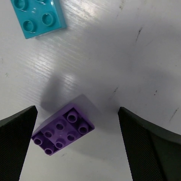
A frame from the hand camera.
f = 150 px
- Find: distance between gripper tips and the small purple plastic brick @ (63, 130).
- ~2.5 cm
